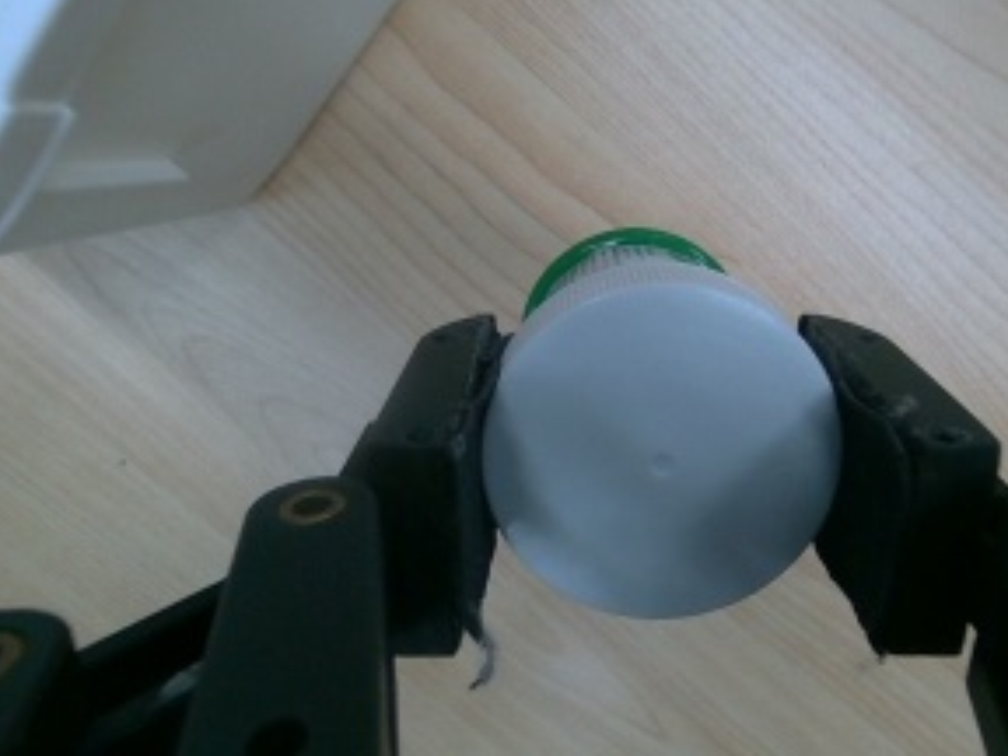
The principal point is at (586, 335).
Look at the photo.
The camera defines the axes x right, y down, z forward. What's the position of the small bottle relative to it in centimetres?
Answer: (0.8, 1.0, 8.4)
